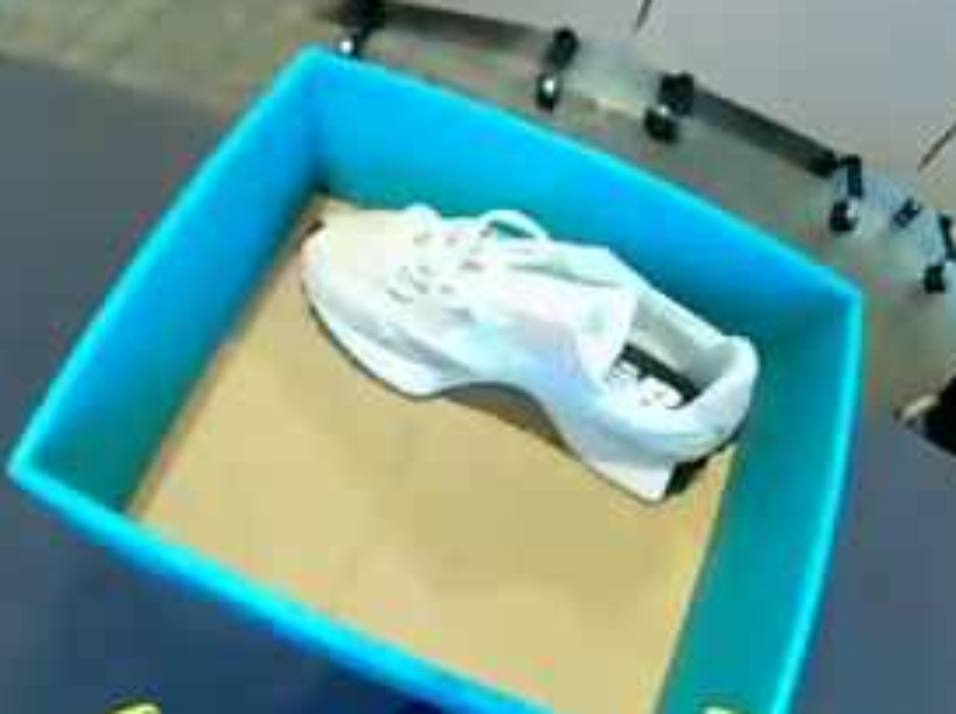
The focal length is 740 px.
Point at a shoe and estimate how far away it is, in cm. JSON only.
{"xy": [527, 330], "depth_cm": 38.4}
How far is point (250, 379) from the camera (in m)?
0.467
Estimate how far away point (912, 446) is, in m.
0.529
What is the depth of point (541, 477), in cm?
47.0
